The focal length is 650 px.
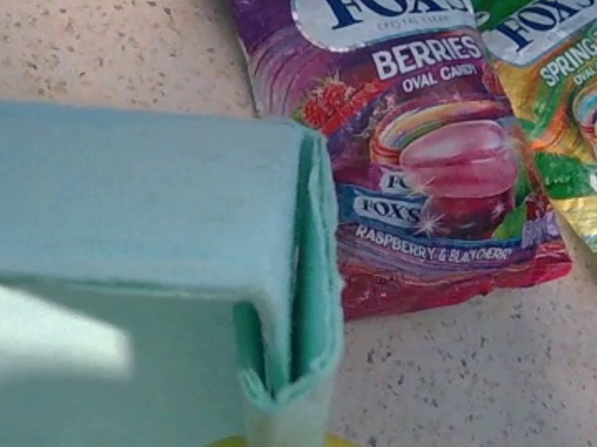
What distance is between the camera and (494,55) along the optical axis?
0.329 m

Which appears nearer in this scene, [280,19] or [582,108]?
[280,19]

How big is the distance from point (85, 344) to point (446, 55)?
19.7cm

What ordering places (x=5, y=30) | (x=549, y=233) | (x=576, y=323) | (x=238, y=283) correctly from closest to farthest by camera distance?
(x=238, y=283), (x=5, y=30), (x=549, y=233), (x=576, y=323)

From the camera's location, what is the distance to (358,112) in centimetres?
25.2

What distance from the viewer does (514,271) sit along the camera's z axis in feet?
0.914

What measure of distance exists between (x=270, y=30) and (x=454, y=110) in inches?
3.10

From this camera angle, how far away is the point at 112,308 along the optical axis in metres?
0.113

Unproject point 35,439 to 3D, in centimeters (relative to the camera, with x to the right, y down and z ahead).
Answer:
(-5.1, 4.2, 12.4)

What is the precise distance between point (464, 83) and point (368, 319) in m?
0.101

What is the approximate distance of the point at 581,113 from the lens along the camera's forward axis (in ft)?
1.099

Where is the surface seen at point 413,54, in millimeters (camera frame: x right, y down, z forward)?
(44, -66, 256)

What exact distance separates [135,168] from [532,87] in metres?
0.299

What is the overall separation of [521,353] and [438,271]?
0.081 metres

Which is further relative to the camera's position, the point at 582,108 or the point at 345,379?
the point at 582,108

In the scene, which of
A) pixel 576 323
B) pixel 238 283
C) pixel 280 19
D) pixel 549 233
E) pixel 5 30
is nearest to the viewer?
pixel 238 283

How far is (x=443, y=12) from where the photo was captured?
0.900 ft

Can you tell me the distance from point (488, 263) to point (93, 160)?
21.8 cm

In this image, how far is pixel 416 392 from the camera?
0.844 feet

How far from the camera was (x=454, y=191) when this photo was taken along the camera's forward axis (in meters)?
0.249

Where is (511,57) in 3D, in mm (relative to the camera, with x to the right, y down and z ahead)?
(106, -83, 331)

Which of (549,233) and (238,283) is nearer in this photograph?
(238,283)

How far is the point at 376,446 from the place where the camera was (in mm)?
240
